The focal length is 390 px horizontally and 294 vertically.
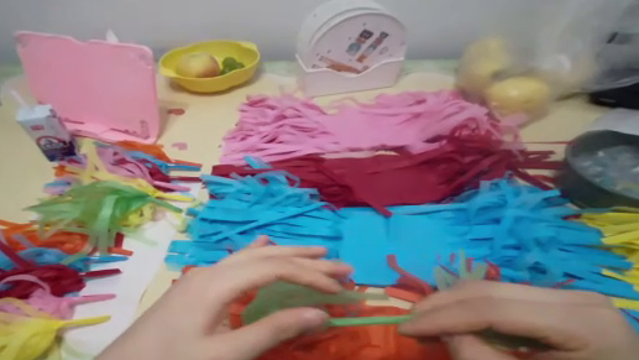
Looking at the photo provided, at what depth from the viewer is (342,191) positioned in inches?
20.44

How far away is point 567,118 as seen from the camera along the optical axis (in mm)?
710

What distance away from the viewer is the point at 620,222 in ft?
1.692

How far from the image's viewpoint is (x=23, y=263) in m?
0.364

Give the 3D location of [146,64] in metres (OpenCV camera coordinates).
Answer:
(-0.238, -0.209, 0.525)

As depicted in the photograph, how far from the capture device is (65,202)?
452 millimetres

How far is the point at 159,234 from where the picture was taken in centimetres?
46.2

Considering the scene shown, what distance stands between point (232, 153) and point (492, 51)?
0.446m

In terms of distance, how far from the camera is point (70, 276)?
0.378 meters

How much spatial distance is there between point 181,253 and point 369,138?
0.351 meters

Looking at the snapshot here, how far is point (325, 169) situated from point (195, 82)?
34.6 centimetres

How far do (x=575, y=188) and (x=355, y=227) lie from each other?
280 millimetres

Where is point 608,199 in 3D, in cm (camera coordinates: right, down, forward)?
(31.9, 3.5, 52.2)

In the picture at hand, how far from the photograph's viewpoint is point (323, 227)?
1.538 ft

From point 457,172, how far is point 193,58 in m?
0.506

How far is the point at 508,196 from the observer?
0.488 meters

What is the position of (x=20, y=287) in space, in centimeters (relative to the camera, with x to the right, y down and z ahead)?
(-31.8, 15.2, 35.4)

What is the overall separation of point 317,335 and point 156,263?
211mm
